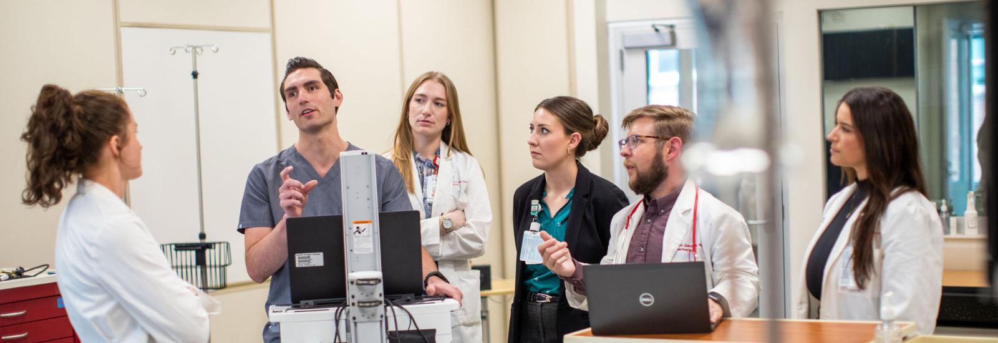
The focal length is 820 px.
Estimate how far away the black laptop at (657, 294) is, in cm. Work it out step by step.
Edge pixels: (586, 301), (709, 297)
Physical size ≈ 28.9 cm
Size in pixels = √((709 − 586)² + (301 − 297)²) = 123 px
Distance from the camera = focal length × physical size / size in pixels = 820 × 28.9 / 123 = 192.7 cm
